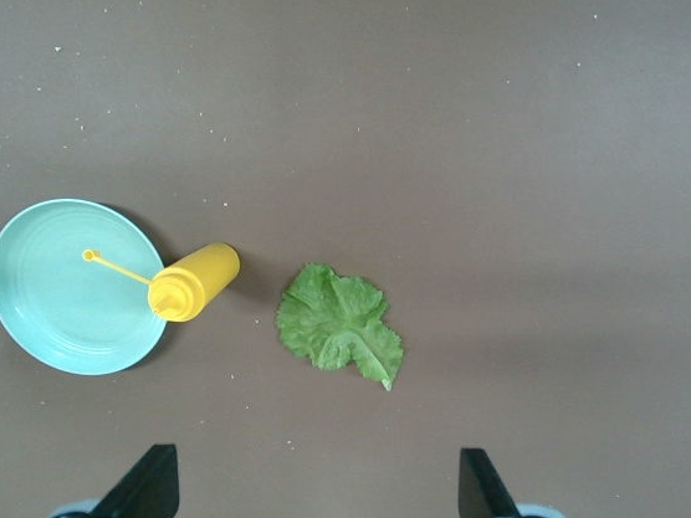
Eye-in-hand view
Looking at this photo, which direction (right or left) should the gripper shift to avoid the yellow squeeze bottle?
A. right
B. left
A.
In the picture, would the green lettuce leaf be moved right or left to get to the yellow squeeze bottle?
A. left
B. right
A.
